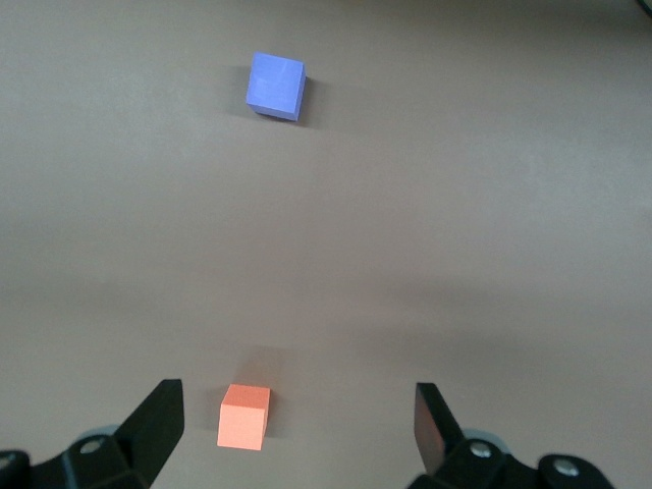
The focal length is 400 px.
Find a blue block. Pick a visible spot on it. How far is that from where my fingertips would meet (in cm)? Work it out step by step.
Where the fingertips would meet: pixel (302, 389), depth ≈ 16.4 cm
Blue block: pixel (277, 78), depth ≈ 46.5 cm
Forward = object depth − fingertip depth = 46.5 − 16.4 = 30.1 cm
Right of the fingertips ≈ -5.0 cm
Down from the fingertips ≈ -25.8 cm
Straight-line distance = √(forward² + right² + down²) = √(30.1² + (-5.0)² + (-25.8)²) = 40.0 cm
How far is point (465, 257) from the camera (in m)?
0.56
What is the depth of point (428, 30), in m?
0.52
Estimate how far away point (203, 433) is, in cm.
59.7
